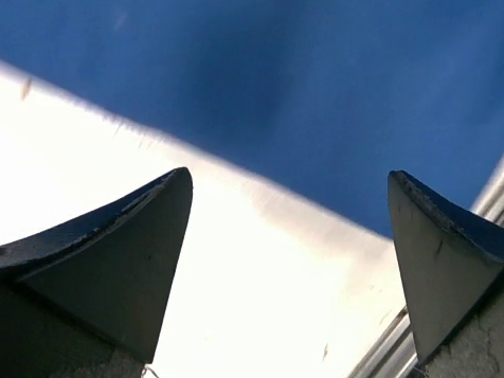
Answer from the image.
> The blue cloth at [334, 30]: left or right of the hand?
I'd say right.
> Does the TCP fall short of the blue cloth after 6 cm along its heading? True or false?
true
